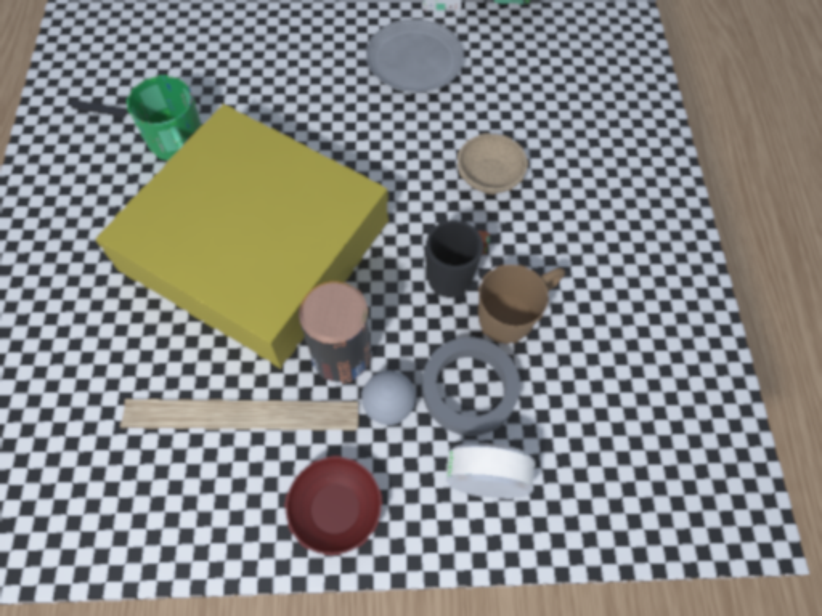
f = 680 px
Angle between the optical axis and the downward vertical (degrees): 26 degrees
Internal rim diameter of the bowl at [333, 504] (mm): 90 mm
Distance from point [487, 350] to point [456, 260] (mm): 126 mm
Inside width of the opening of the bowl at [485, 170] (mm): 82 mm
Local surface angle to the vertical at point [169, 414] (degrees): 90 degrees
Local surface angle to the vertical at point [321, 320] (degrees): 90 degrees
